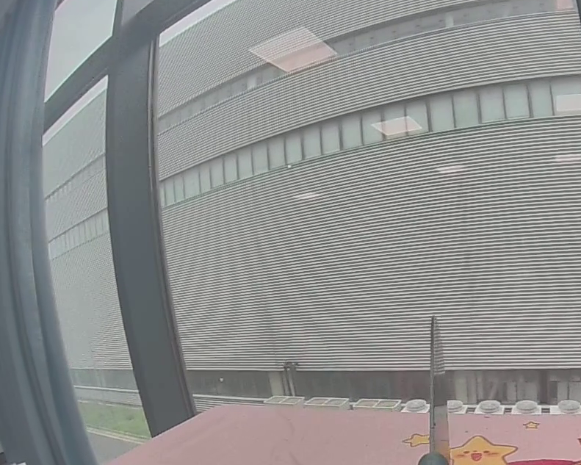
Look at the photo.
Operator: I need the actual distance from the point at (131, 345) to the point at (178, 272), not the on-screen one. Give it in m. Round it.
Robot: approx. 0.3 meters
Operator: I need the actual distance from the point at (299, 321) to the point at (344, 34), not the on-screen one. Give it in m. Round it.
Robot: approx. 0.8 meters
Operator: I need the actual distance from the point at (203, 310) to the point at (294, 160), not the on-screen one. Give it in m. Round it.
Robot: approx. 0.6 meters
Operator: Range to the point at (203, 310)? Give it in m. Round it.
Robot: approx. 1.3 meters
Operator: From this vantage point, how far off is the point at (131, 345)? Give it in m. Round it.
Robot: approx. 1.3 meters
Operator: Does the gap between the lens and the point at (299, 321) exceed 2 meters?
Robot: no
